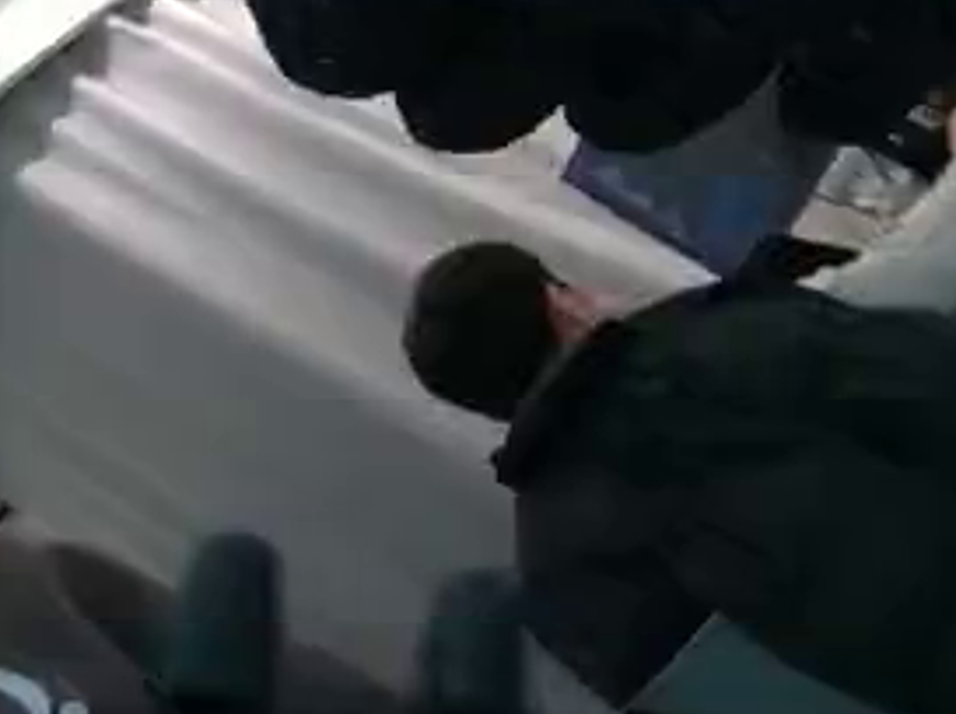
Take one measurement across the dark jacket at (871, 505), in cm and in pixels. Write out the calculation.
Physical size ≈ 31.4 cm
Edge pixels: (847, 692), (896, 314)
Size in pixels = √((896 − 847)² + (692 − 314)²) = 381 px
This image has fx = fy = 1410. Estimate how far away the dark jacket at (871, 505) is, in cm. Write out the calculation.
Distance from the camera = focal length × physical size / size in pixels = 1410 × 31.4 / 381 = 116.2 cm
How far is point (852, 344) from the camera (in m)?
1.188
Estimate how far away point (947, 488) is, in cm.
113.8
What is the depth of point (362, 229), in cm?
300.4
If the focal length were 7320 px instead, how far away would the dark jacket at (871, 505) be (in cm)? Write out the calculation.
Distance from the camera = focal length × physical size / size in pixels = 7320 × 31.4 / 381 = 603.3 cm
